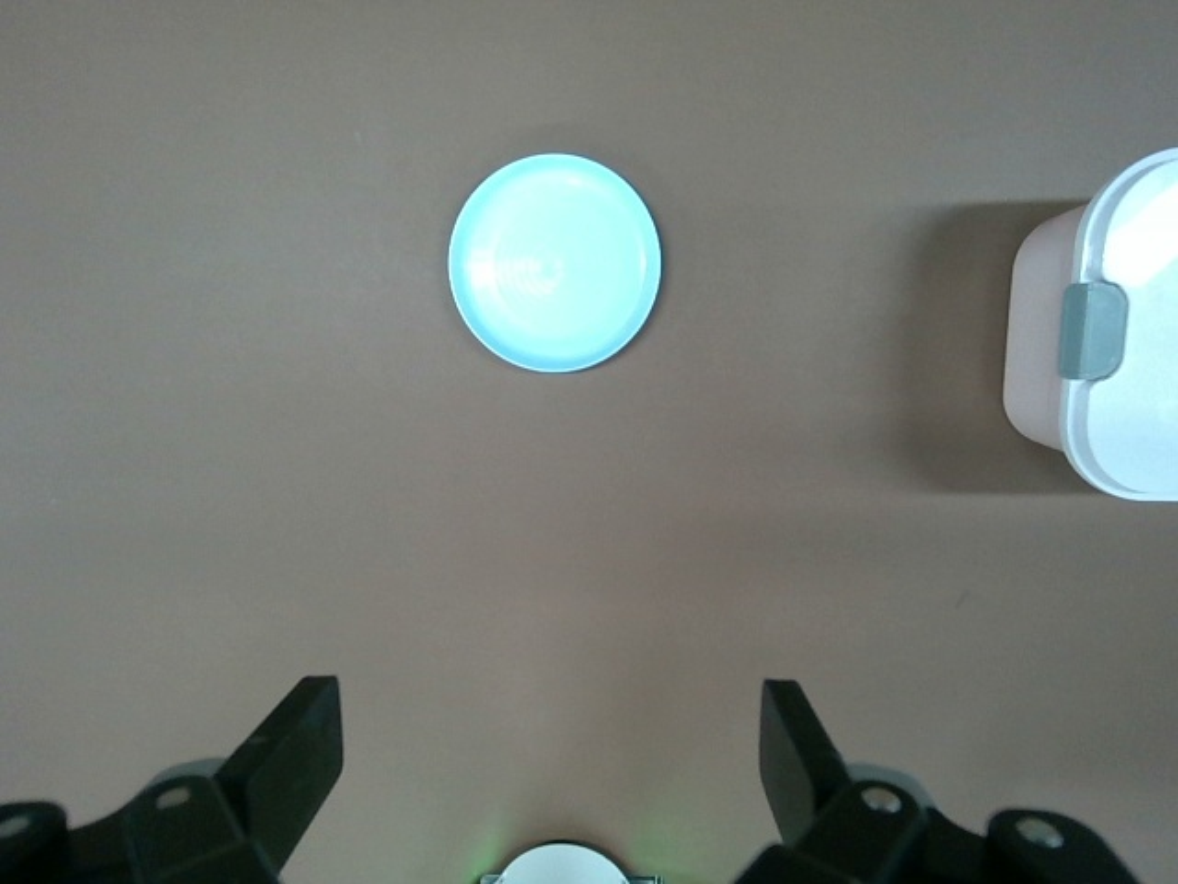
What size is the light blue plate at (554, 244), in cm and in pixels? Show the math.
True span ≈ 18.6 cm
Edges: (554, 155), (554, 371)
Apparent span = 371 - 155 = 216 px
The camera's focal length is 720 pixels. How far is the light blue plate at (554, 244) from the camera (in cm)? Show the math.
Depth = focal length * true span / apparent span = 720 * 18.6 / 216 = 62.0 cm
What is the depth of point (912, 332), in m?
0.641
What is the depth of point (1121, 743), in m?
0.696
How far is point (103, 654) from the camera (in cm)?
72.2
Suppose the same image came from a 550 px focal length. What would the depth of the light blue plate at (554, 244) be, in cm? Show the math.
Depth = focal length * true span / apparent span = 550 * 18.6 / 216 = 47.4 cm
